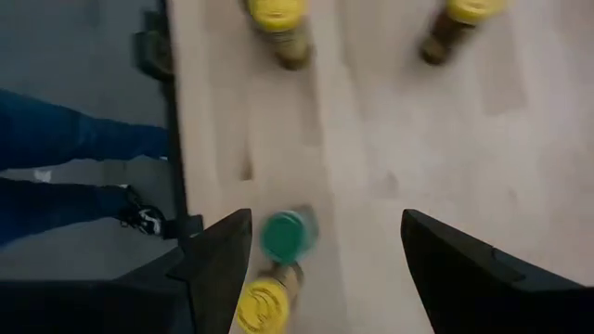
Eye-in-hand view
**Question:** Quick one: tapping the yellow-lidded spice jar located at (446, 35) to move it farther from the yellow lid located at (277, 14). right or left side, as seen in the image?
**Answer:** Left

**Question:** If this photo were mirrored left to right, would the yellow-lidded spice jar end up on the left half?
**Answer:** Yes

